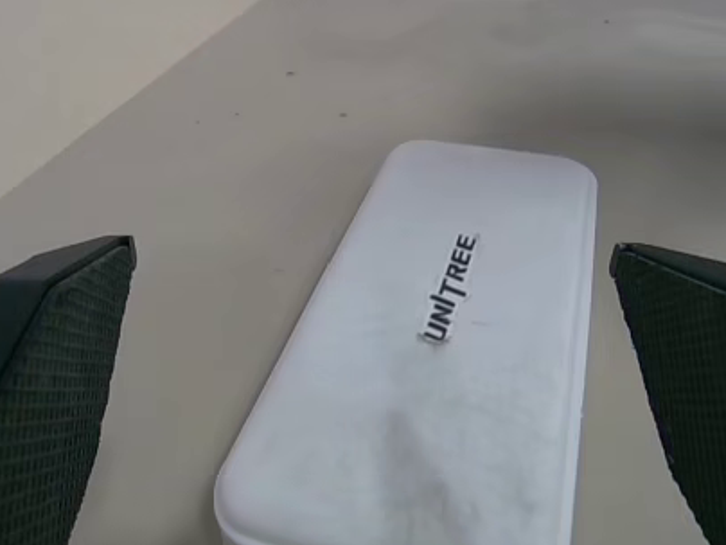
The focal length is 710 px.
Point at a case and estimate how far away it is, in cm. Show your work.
Location: (437, 378)
Opposite edges: (267, 380), (580, 408)
Apparent span = √((580 − 267)² + (408 − 380)²) = 314 px
Physical span ≈ 8.1 cm
Distance from the camera = focal length × physical span ÷ apparent span = 710 × 8.1 ÷ 314 = 18.3 cm
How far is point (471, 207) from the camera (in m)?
0.26
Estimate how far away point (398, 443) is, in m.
0.17
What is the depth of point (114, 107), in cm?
40.0
